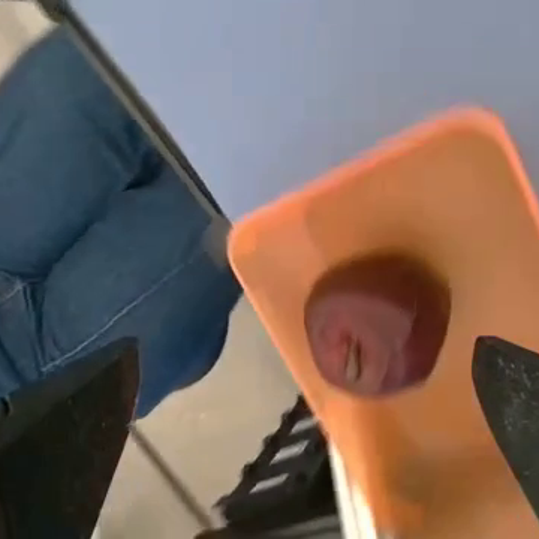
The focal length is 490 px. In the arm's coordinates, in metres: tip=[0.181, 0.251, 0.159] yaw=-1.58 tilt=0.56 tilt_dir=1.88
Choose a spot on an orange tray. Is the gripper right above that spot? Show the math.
Orange tray: at (430, 199)
Going straight down, the gripper lands at: (453, 168)
Gap right in the image ≈ -0.007 m
Gap up in the image ≈ -0.017 m
Image right, in the arm's axes = (cos(yaw), sin(yaw)) = (cos(-1.58), sin(-1.58)) = (-0.009, -1.000)
Image up, in the arm's axes = (-sin(yaw), cos(yaw)) = (1.000, -0.009)
Move = gap right * image right + gap up * image up = -0.007 * (-0.009, -1.000) + (-0.017) * (1.000, -0.009) = (-0.017, 0.007) m
Target = tip + move = (0.181, 0.251) + (-0.017, 0.007) = (0.164, 0.258) m
Length of the move = sqrt((-0.017)^2 + 0.007^2) = 0.018 m
Lined up (within 0.02 m)? 0.018 < 0.02, so yes
